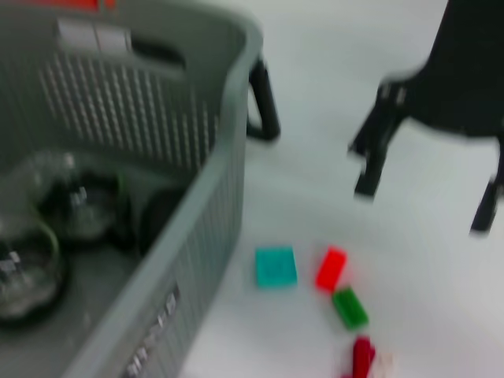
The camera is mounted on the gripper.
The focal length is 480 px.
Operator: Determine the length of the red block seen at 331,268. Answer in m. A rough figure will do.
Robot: approximately 0.03 m
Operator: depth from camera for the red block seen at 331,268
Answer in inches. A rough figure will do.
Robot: approximately 15 in
